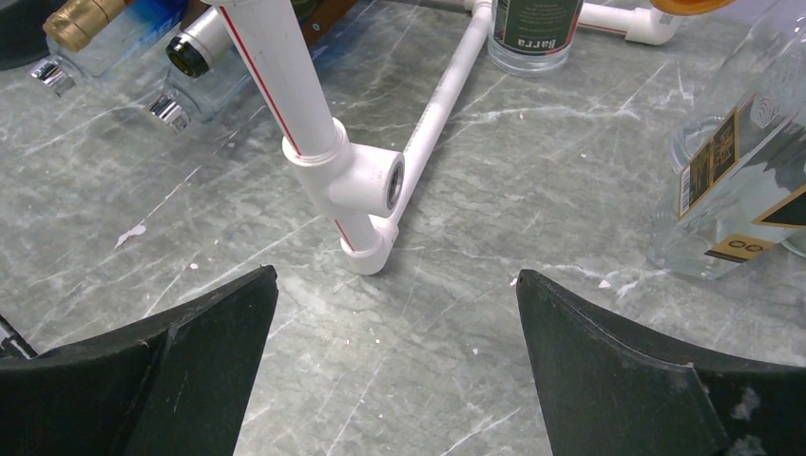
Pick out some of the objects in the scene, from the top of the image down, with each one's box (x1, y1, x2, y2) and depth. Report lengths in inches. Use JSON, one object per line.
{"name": "white PVC pipe frame", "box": [204, 0, 679, 275], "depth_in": 8.6}
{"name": "clear glass bottle", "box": [488, 0, 584, 77], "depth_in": 16.4}
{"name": "clear glass bottle", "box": [29, 0, 186, 97], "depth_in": 18.1}
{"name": "clear glass bottle", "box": [647, 0, 806, 278], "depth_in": 9.8}
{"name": "clear glass bottle", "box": [147, 48, 252, 134], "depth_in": 14.8}

